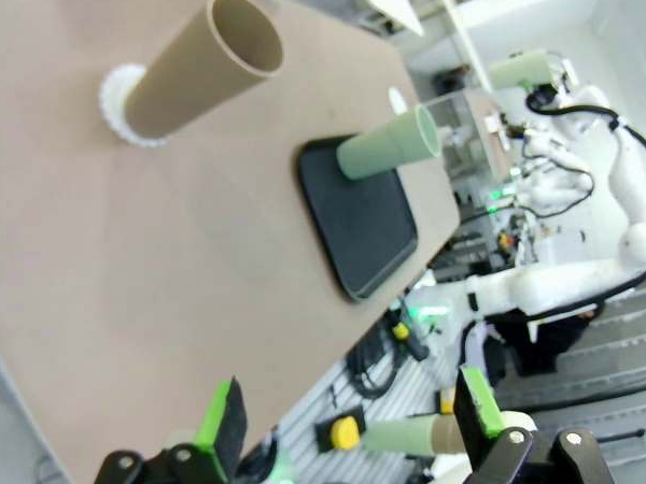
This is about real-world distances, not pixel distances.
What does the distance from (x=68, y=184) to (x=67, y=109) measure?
80mm

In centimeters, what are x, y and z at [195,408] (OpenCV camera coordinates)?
(-13.3, 17.5, 37.1)

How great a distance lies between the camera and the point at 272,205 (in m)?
0.55

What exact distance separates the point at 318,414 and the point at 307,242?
354mm

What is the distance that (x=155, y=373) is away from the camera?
0.34 m

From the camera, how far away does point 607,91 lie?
300.1cm

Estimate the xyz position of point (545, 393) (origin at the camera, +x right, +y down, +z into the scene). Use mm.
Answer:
(2051, 1366, 3004)

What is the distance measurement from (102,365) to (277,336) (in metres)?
0.24

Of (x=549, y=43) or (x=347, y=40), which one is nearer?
(x=347, y=40)

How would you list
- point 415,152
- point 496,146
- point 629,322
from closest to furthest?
point 415,152
point 496,146
point 629,322

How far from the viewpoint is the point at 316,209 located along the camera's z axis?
58.2cm

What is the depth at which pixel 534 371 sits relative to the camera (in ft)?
10.29

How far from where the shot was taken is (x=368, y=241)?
2.227 feet

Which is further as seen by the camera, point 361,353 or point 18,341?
point 361,353

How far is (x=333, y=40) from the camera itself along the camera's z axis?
785 millimetres

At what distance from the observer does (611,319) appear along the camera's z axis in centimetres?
306.5

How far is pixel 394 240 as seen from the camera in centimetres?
75.4

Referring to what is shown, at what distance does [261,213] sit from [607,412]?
3372 millimetres

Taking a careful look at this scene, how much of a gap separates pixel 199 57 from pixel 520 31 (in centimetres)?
399.0

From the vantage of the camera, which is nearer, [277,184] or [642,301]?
[277,184]

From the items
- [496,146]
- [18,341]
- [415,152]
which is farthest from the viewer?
[496,146]

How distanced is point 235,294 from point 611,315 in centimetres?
401.2

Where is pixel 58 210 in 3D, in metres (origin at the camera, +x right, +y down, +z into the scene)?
(-0.233, -0.030, 0.290)
